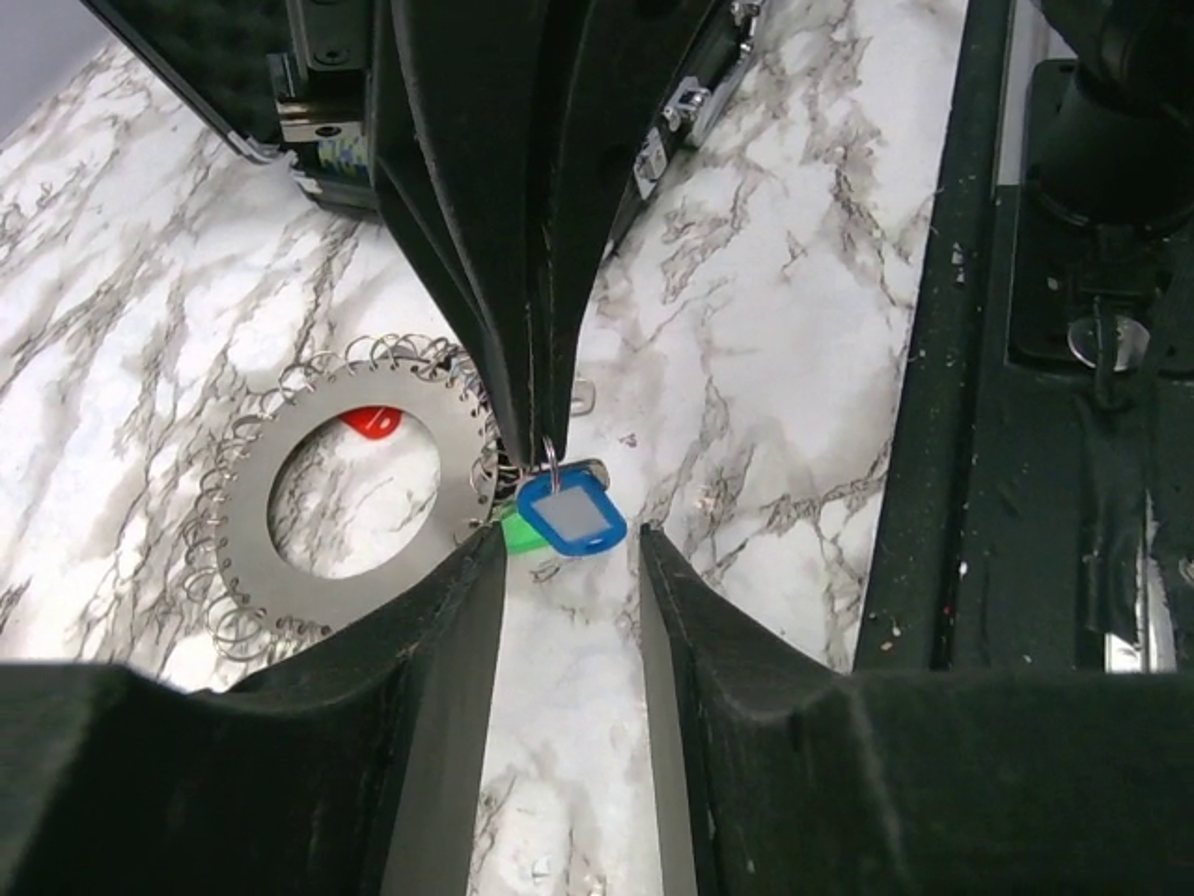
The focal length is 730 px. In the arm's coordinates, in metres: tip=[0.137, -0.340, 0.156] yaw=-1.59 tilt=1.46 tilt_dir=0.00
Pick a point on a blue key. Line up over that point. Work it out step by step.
Blue key: pixel (579, 518)
Where the gripper would land: (666, 717)
Error right in the image: about -0.008 m
Error up in the image: about 0.028 m
Image right, in the arm's axes = (cos(yaw), sin(yaw)) = (cos(-1.59), sin(-1.59)) = (-0.019, -1.000)
Image up, in the arm's axes = (-sin(yaw), cos(yaw)) = (1.000, -0.019)
Move = error right * image right + error up * image up = -0.008 * (-0.019, -1.000) + 0.028 * (1.000, -0.019) = (0.028, 0.007) m
Goal = tip + move = (0.137, -0.340) + (0.028, 0.007) = (0.165, -0.333) m
Length of the move = sqrt(0.028^2 + 0.007^2) = 0.029 m
Lined up to begin with (within 0.02 m)? 0.029 >= 0.02, so no
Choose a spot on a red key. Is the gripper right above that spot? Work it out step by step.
Red key: pixel (370, 420)
Where the gripper would land: (666, 717)
Error right in the image: about -0.137 m
Error up in the image: about 0.144 m
Image right, in the arm's axes = (cos(yaw), sin(yaw)) = (cos(-1.59), sin(-1.59)) = (-0.019, -1.000)
Image up, in the arm's axes = (-sin(yaw), cos(yaw)) = (1.000, -0.019)
Move = error right * image right + error up * image up = -0.137 * (-0.019, -1.000) + 0.144 * (1.000, -0.019) = (0.147, 0.134) m
Goal = tip + move = (0.137, -0.340) + (0.147, 0.134) = (0.284, -0.206) m
Length of the move = sqrt(0.147^2 + 0.134^2) = 0.199 m
Lined up (within 0.02 m)? 0.199 >= 0.02, so no
